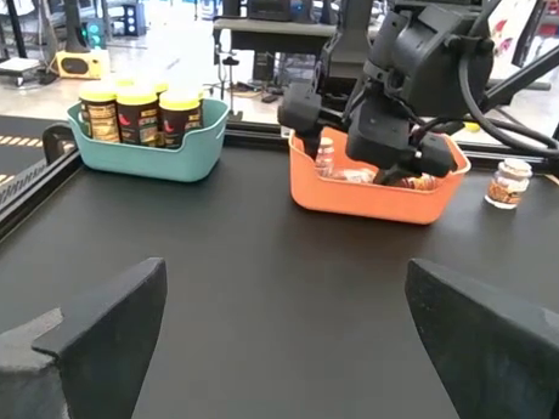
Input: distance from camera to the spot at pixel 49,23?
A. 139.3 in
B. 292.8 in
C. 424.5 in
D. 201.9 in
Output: A.
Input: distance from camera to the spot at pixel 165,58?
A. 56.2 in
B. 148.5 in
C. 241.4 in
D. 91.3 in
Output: B.
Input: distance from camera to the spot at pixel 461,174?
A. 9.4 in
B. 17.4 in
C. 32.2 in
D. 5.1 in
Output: B.
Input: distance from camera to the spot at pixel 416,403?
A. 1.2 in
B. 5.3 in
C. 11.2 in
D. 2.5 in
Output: C.
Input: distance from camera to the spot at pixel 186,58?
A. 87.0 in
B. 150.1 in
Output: B.
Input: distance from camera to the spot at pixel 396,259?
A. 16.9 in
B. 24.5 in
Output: A.
